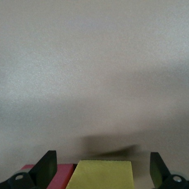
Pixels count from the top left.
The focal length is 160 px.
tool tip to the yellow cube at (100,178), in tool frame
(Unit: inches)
left: 0.1 inches, then down: 0.4 inches, then back: 0.6 inches
